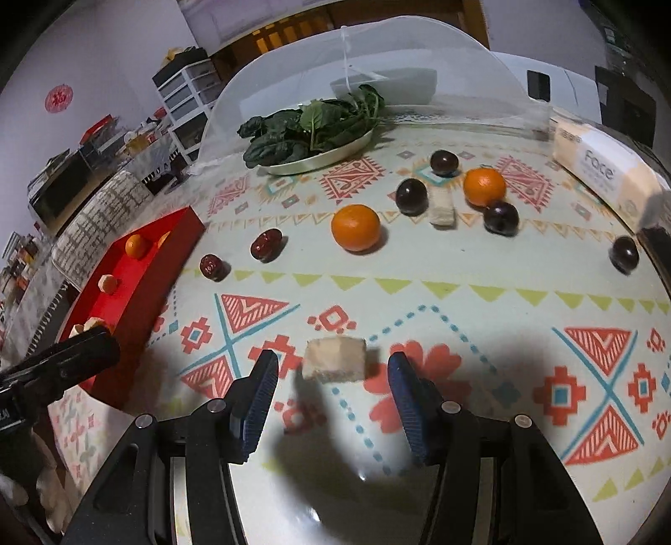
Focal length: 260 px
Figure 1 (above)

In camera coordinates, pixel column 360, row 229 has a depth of 6.6 in.
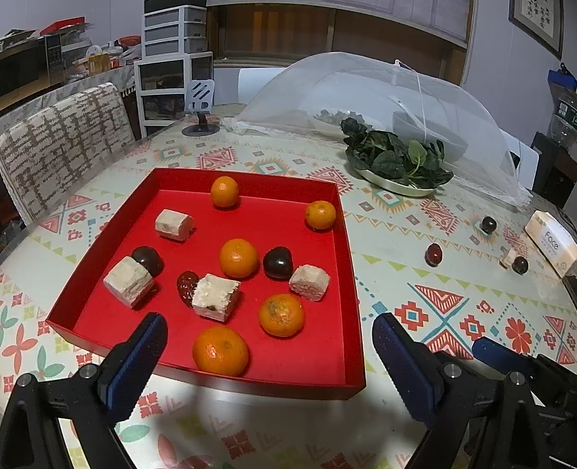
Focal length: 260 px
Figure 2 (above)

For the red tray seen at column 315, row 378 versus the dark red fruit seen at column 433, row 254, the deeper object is the dark red fruit.
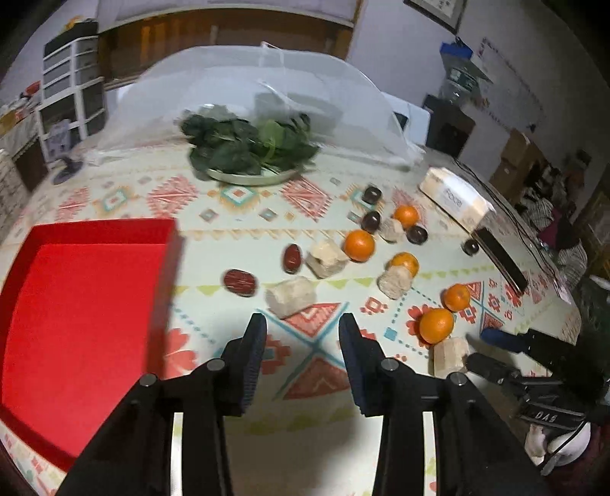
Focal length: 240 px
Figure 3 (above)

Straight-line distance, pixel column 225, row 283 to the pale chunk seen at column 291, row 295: 2.3 in.
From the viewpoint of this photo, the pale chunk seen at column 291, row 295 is 7.0 in away.
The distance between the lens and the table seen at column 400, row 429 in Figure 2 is 5.5 in.
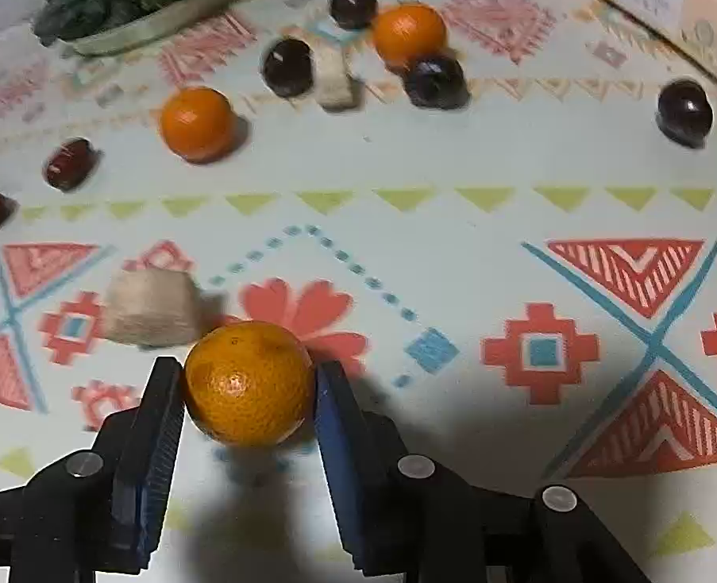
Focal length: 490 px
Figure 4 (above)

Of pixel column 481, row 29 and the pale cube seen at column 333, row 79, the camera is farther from pixel column 481, row 29.
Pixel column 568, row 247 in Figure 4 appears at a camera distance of 6.4 in.
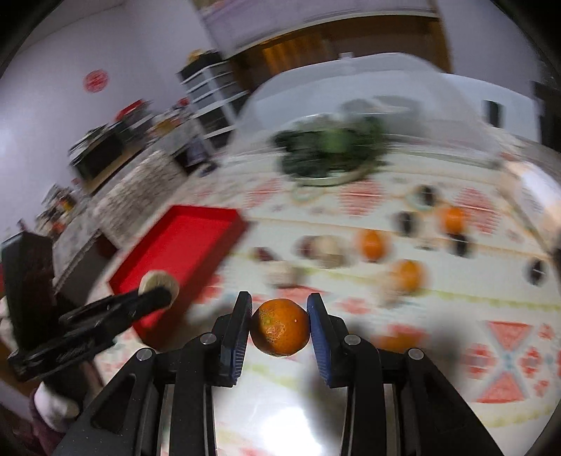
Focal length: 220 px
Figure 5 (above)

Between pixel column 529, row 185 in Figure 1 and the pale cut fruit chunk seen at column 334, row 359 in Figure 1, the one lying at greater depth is pixel column 529, row 185 in Figure 1.
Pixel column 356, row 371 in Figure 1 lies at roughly 4.3 in from the camera.
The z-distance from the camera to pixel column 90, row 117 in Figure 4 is 9.9 in.
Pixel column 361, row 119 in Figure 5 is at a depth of 12.9 in.
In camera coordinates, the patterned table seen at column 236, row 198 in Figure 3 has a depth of 11.2 in.
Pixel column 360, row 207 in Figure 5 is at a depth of 11.2 in.
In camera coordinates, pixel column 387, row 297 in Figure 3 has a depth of 9.2 in.
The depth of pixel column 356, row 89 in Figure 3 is 15.6 in.
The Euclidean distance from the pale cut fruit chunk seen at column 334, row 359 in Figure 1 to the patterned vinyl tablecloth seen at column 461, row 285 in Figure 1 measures 3.6 in.
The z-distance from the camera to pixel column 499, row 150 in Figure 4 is 7.5 in.
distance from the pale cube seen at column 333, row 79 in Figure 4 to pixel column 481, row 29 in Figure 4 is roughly 4.3 in
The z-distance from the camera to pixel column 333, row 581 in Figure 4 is 4.5 in.
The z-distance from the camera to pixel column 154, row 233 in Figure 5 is 16.8 in.
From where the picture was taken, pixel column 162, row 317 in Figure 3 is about 6.2 in away.
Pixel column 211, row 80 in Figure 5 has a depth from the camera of 45.1 in.
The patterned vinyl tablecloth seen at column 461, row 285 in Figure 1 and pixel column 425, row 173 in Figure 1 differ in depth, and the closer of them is the patterned vinyl tablecloth seen at column 461, row 285 in Figure 1.
